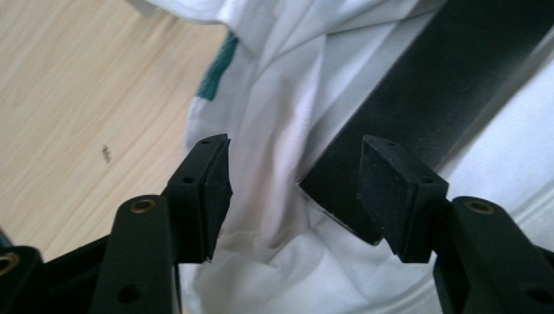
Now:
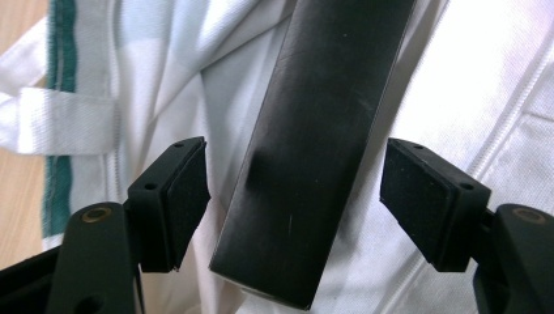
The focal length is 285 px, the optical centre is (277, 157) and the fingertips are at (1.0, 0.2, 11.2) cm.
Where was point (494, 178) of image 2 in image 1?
out of view
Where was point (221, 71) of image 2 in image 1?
[338, 42]
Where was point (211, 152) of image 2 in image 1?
[312, 103]
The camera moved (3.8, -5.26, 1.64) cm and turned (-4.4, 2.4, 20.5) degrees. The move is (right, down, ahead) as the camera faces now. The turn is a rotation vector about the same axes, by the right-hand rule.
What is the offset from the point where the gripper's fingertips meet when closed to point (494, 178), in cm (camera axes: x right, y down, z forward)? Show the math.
Match in image 1: out of view, so can't triangulate
Depth by eye ≈ 13.2 cm
Right of the camera ≈ 10.2 cm
Down from the camera ≈ 1.0 cm
Offset = (right, down, depth) - fingertips = (10.2, 1.0, 13.2) - (1.0, 0.2, 11.2) = (9.2, 0.8, 2.0) cm
Would the fingertips close on that exact spot? no
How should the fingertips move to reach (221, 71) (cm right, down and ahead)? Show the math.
Match in image 1: (338, 42)
Lens distortion: small
Corrected for the turn = (338, 42) rotated by (4.4, -2.4, -20.5) degrees = (279, 4)
Parallax in y = 4 - 71 = -67 px
Pixels from centre = 4 - 157 = -153 px
Depth = (focal length · move down - pixels from centre · move ahead) / parallax = (285 · (-5.26) - (-153) · 1.64) / (-67) = (-1499.1 - (-250.92)) / (-67) = -1248.18 / (-67) = 18.6 cm
Right of the camera = (x - centre x) · depth / focal length = (221 - 277) · 18.6 / 285 = -3.7 cm
Down from the camera = (y - centre y) · depth / focal length = (71 - 157) · 18.6 / 285 = -5.6 cm
Offset = (right, down, depth) - fingertips = (-3.7, -5.6, 18.6) - (1.0, 0.2, 11.2) = (-4.7, -5.8, 7.4) cm
Would the fingertips close on that exact spot? no
